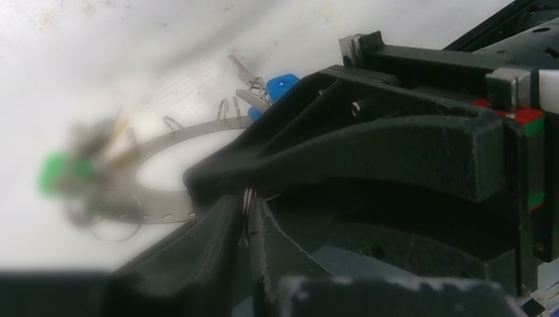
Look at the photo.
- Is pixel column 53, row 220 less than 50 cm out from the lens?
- Yes.
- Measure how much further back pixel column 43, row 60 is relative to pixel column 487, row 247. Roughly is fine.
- 19 cm.
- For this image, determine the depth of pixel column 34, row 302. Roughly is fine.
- 3 cm.
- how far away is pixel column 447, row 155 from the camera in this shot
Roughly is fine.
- 11 cm.
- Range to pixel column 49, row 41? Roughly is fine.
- 30 cm.
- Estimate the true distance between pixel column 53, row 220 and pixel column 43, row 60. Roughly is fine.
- 15 cm.
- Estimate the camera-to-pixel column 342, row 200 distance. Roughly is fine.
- 16 cm.
